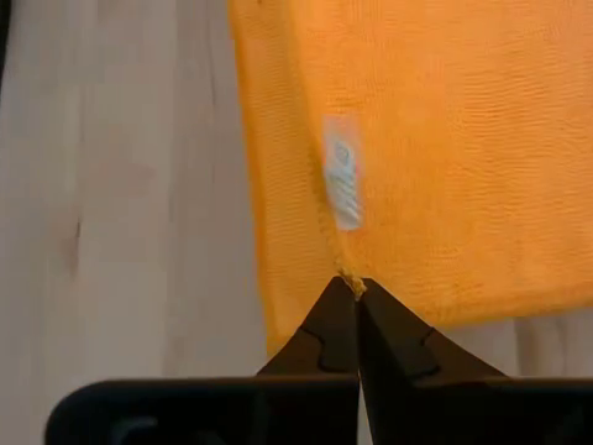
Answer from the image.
distance camera to the surface at 255,27 (meters): 0.18
the surface at 171,336 camera depth (meters): 0.17
closer: the surface at 497,165 or the surface at 197,245: surface at 497,165
measured depth of the surface at 437,241 (meters): 0.14
the surface at 549,132 depth (meters): 0.14
the surface at 153,46 camera depth (meters): 0.20
